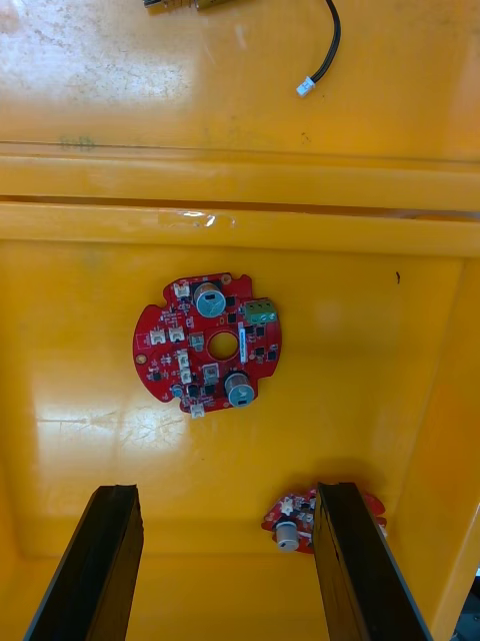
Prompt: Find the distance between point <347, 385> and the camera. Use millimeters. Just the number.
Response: 267

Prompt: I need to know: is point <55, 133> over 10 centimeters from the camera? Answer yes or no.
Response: yes

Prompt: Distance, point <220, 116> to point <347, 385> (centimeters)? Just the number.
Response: 18.5

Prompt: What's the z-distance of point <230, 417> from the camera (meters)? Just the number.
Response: 0.272

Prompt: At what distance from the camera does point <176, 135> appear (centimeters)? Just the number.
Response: 20.6

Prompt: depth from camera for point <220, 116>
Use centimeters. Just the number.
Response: 20.3

